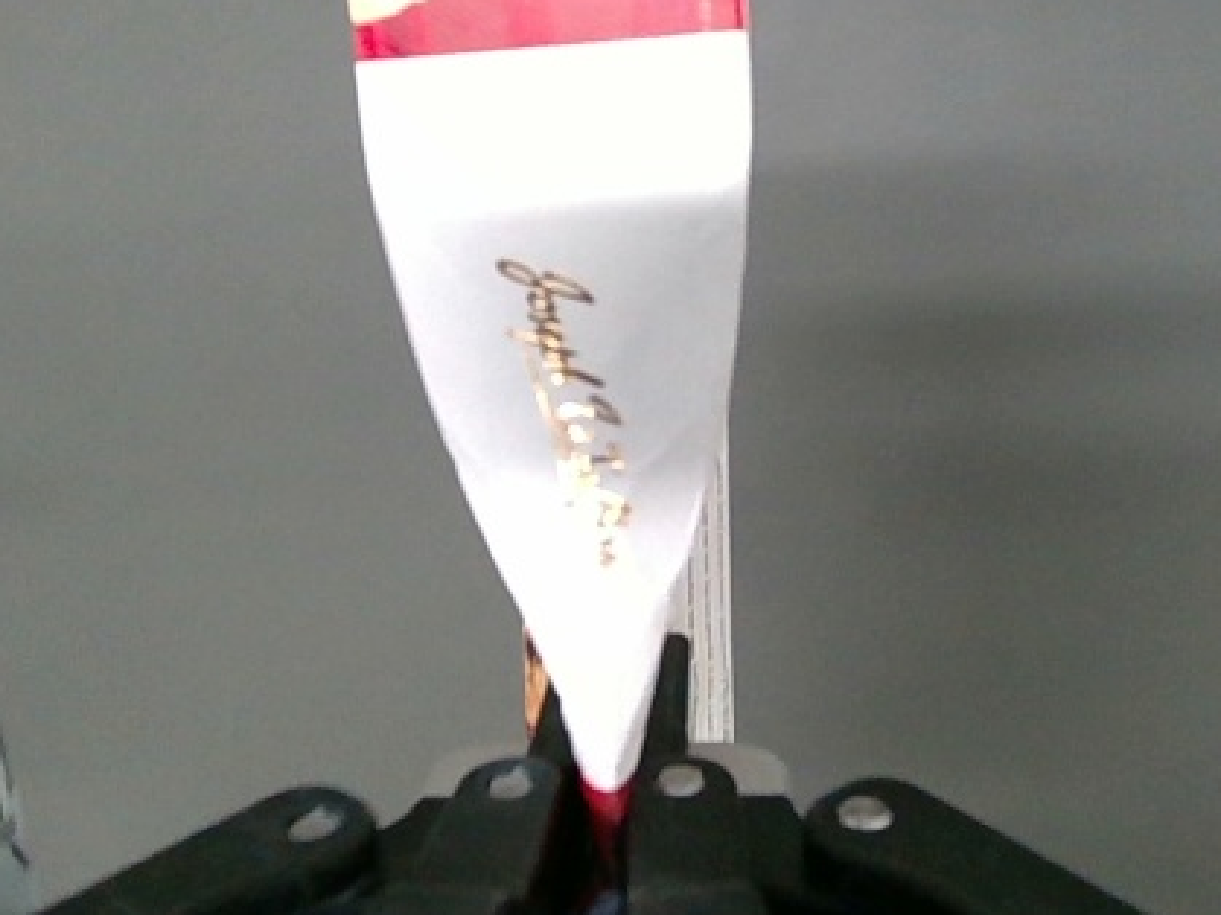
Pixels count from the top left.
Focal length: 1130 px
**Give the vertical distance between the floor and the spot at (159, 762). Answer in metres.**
0.000 m.

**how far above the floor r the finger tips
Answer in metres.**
0.352 m.

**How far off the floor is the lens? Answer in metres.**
0.499 m.

